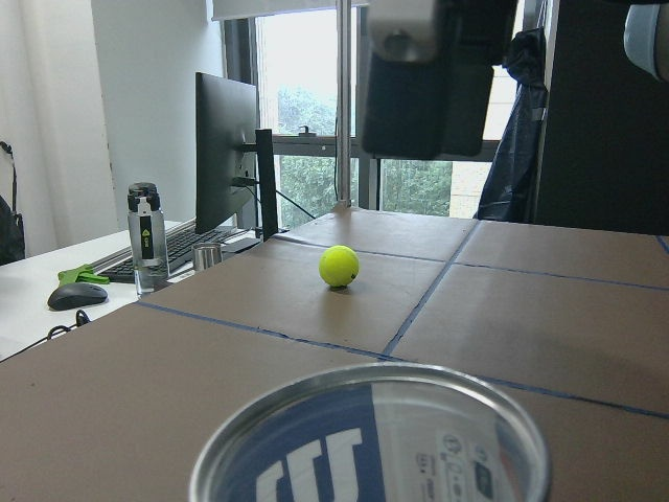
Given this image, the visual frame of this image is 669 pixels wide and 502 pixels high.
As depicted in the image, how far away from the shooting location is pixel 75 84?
2178 mm

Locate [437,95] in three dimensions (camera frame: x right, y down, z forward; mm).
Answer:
(44, -68, 209)

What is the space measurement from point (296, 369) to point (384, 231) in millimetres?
658

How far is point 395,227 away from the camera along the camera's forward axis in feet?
3.96

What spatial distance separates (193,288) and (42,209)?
2009 mm

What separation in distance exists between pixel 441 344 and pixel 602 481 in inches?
9.71

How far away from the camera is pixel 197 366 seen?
0.56m

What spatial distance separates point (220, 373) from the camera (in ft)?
1.77

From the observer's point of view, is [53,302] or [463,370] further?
[53,302]

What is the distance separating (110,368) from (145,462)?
18.2 centimetres

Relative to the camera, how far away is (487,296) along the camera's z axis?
0.76 m

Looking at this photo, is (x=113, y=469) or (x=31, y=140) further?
(x=31, y=140)

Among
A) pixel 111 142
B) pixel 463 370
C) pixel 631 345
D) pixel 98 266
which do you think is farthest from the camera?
pixel 111 142

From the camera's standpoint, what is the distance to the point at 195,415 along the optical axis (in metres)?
0.47

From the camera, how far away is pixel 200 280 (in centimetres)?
82.8

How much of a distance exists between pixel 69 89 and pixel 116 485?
228.4 centimetres

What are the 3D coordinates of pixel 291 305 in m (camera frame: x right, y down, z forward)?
(-0.065, 0.077, 0.724)

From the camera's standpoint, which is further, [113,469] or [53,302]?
[53,302]

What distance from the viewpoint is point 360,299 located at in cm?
74.6

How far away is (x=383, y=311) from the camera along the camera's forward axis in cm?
70.6

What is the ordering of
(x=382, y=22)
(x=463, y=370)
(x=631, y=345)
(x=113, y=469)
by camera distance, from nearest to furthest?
(x=382, y=22)
(x=113, y=469)
(x=463, y=370)
(x=631, y=345)

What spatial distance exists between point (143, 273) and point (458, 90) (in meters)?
0.89

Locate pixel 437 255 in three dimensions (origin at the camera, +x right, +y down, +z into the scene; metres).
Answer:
(0.205, 0.004, 0.971)
